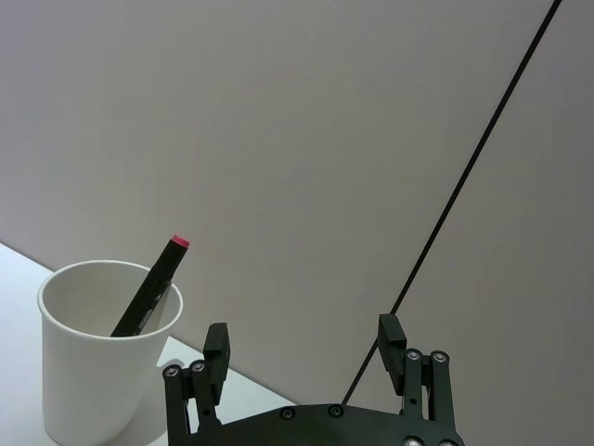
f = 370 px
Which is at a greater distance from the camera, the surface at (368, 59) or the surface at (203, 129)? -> The surface at (203, 129)
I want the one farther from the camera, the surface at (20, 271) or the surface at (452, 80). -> The surface at (20, 271)
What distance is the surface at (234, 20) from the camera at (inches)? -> Around 11.3 inches
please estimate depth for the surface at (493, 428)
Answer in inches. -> Around 11.9 inches
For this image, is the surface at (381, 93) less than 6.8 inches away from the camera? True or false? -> False
